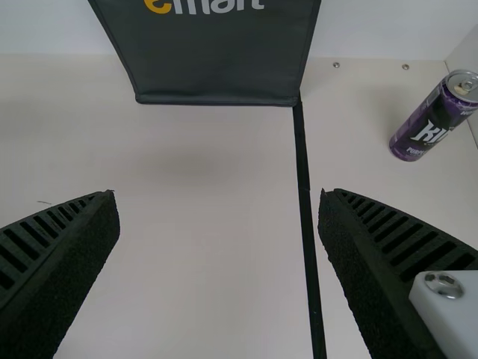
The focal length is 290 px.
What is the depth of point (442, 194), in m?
0.470
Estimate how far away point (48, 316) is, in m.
0.071
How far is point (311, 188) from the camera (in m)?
0.470
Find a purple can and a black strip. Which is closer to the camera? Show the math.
Purple can: at (433, 119), depth ≈ 40.1 cm
Black strip: at (305, 179), depth ≈ 47.8 cm
Compare the depths: 40.1 < 47.8
Closer: purple can
